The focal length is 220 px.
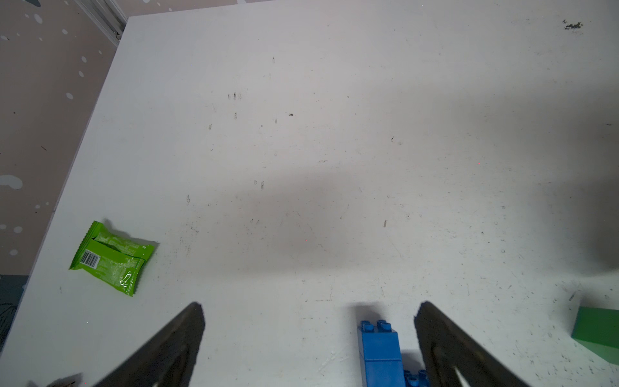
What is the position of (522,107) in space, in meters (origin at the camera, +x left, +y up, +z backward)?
(-0.294, 0.105, -0.297)

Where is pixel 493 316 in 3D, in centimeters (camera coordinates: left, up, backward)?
(-18.4, -11.9, -21.6)

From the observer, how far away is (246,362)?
21.7 cm

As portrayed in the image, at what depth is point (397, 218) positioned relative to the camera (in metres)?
0.26

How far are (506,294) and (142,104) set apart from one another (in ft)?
1.76

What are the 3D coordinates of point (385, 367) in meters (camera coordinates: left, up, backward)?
(-0.065, -0.141, -0.183)

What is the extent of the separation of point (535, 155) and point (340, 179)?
244 millimetres

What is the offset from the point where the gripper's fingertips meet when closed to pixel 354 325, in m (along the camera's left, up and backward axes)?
(-0.048, -0.080, -0.126)

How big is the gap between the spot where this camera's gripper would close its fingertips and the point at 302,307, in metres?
0.15

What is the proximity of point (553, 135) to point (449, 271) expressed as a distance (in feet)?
0.74

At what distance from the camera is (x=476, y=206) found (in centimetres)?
25.5

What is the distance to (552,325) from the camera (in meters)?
0.21

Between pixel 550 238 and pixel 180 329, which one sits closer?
pixel 180 329

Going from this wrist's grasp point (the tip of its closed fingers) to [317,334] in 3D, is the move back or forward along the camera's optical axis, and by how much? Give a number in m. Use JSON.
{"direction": "forward", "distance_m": 0.126}

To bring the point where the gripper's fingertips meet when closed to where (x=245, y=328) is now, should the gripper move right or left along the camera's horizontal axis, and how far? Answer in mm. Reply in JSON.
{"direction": "left", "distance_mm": 66}

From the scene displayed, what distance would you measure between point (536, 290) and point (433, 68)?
29.4 centimetres

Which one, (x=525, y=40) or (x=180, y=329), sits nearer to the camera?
(x=180, y=329)

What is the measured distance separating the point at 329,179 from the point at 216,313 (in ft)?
0.63

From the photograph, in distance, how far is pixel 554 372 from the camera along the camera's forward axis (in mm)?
198

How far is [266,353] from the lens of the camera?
21.8cm

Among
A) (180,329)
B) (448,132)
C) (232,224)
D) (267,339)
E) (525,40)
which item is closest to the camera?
(180,329)

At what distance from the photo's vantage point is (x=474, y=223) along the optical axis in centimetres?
24.8

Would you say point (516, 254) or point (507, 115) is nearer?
point (516, 254)

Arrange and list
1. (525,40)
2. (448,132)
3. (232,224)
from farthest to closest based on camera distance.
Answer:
1. (525,40)
2. (448,132)
3. (232,224)

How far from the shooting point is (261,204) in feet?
0.90

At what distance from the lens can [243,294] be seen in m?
0.24

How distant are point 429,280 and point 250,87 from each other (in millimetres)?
346
